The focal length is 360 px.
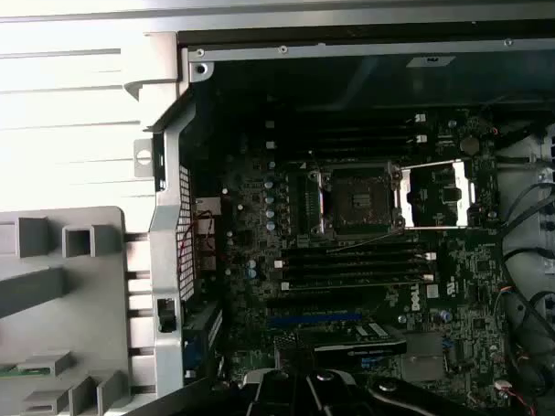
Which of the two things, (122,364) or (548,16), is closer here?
(122,364)

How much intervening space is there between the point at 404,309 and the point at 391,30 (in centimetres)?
26.1

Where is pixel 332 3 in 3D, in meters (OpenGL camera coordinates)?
(0.060, 0.224, -0.395)

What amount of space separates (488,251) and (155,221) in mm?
328

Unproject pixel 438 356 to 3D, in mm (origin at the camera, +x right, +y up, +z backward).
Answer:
(160, -147, -359)

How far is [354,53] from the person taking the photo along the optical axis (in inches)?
8.53

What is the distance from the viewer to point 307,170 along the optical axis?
36.4 centimetres

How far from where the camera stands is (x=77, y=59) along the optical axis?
38.2cm

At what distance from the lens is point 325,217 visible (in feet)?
1.183

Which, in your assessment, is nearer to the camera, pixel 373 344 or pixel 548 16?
pixel 373 344

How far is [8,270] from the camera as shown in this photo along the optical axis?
366mm

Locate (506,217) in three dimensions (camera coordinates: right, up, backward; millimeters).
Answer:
(239, -10, -380)

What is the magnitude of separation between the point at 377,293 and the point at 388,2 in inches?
12.39

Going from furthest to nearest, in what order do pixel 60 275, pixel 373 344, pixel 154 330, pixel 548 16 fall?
pixel 548 16
pixel 60 275
pixel 373 344
pixel 154 330

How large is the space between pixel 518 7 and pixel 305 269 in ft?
1.221

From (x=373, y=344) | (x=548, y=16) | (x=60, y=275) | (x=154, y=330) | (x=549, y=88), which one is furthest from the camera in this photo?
(x=548, y=16)

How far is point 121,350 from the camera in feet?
1.206

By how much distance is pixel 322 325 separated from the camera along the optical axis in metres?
0.336

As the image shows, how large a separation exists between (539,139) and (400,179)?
17.0 cm

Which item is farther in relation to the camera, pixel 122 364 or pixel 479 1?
pixel 479 1

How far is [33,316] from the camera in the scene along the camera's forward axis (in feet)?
1.197

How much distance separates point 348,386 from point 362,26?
0.650 ft

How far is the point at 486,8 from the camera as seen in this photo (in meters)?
0.401
